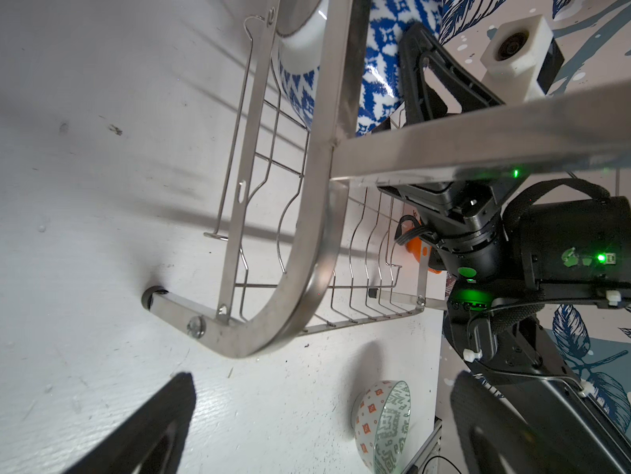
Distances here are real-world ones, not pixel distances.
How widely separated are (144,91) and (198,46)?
0.181 ft

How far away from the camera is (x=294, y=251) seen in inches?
3.59

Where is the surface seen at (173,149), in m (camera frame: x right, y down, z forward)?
(-0.100, -0.058, 0.190)

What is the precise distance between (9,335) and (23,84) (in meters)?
0.118

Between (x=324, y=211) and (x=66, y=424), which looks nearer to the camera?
(x=324, y=211)

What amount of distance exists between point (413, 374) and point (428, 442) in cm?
25.5

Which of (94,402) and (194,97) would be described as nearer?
(94,402)

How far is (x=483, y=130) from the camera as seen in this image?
60mm

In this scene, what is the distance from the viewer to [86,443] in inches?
6.50

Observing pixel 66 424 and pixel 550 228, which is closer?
pixel 66 424

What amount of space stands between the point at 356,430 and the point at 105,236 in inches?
14.26

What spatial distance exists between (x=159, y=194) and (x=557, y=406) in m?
0.358

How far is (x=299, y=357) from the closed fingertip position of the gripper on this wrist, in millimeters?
223

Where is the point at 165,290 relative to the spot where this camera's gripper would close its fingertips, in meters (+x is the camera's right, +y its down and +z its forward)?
(-0.105, -0.015, 0.092)

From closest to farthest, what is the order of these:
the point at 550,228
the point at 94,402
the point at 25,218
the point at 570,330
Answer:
the point at 25,218 < the point at 94,402 < the point at 550,228 < the point at 570,330

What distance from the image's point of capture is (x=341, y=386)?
371mm

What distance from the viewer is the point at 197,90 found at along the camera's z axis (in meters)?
0.200

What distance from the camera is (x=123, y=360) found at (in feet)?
0.577

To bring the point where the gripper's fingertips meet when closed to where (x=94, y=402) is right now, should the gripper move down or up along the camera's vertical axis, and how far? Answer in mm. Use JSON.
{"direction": "down", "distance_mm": 45}

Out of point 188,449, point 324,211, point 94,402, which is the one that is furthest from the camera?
point 188,449

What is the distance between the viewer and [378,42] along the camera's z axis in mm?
134

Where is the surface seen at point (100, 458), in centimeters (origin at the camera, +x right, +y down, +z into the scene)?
(-4.9, 4.7, 6.2)

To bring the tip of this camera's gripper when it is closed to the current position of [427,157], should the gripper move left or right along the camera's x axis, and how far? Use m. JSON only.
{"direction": "right", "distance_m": 0.027}

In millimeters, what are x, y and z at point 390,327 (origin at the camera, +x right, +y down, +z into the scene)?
(136, 153, 483)

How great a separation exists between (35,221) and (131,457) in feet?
0.455

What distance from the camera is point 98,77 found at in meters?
0.157

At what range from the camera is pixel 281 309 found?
92 mm
